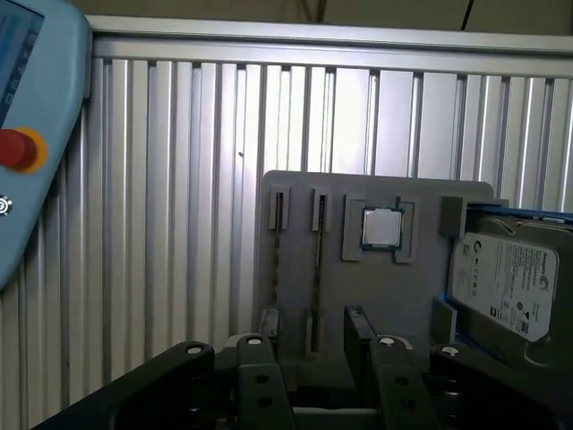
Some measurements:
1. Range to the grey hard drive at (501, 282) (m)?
About 0.242 m.
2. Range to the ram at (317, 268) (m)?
About 0.316 m.
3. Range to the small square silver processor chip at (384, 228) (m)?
About 0.305 m.
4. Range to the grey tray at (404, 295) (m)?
About 0.321 m.
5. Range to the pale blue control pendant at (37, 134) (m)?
About 0.286 m.
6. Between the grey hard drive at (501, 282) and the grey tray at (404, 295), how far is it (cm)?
Around 9.3 cm.
